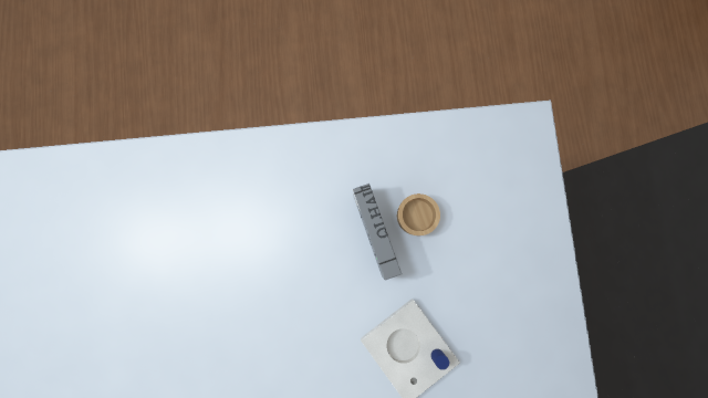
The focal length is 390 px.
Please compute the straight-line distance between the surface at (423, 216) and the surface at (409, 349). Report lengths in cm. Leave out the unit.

12

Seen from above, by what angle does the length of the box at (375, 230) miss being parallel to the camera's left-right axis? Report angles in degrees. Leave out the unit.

71

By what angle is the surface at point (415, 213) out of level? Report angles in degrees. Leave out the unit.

0

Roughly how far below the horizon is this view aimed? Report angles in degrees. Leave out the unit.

83

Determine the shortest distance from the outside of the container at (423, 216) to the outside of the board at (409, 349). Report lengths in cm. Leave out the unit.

6

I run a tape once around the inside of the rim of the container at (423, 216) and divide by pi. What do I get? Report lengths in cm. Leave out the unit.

3

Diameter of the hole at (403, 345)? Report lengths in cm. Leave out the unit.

3

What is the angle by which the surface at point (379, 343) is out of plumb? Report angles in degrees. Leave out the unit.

90

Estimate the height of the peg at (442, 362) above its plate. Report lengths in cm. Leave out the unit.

2

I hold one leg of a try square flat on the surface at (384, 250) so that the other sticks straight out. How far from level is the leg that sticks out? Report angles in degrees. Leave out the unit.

90

